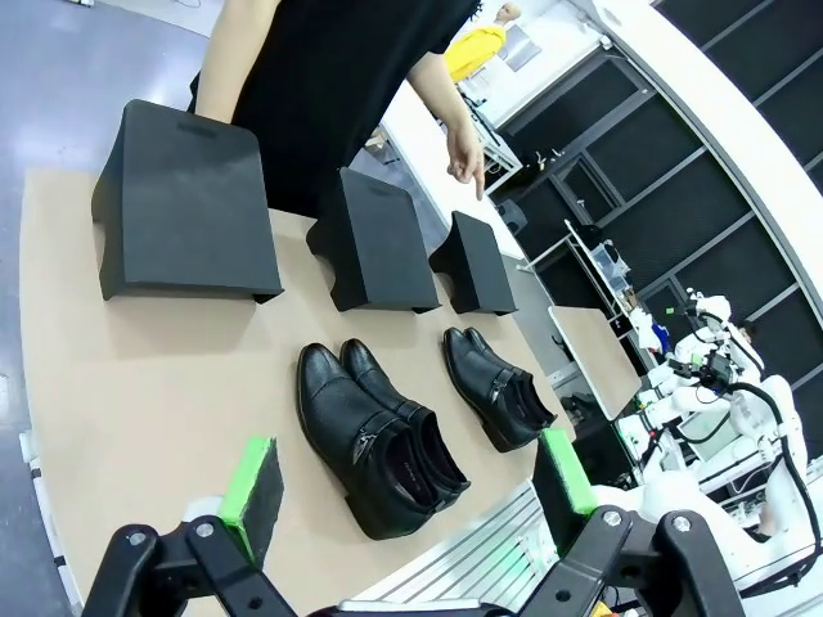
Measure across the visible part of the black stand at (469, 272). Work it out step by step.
Real size ≈ 22.1 cm
Opposite edges: (453, 222), (482, 311)
Size in pixels = √((482 − 453)² + (311 − 222)²) = 94 px
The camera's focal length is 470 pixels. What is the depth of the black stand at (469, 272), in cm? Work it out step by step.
Depth = focal length × real size / size in pixels = 470 × 22.1 / 94 = 110.5 cm
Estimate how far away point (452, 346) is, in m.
0.91
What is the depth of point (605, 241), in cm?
454.9
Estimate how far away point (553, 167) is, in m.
4.77
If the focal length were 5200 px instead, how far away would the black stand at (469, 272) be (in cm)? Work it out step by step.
Depth = focal length × real size / size in pixels = 5200 × 22.1 / 94 = 1222.6 cm
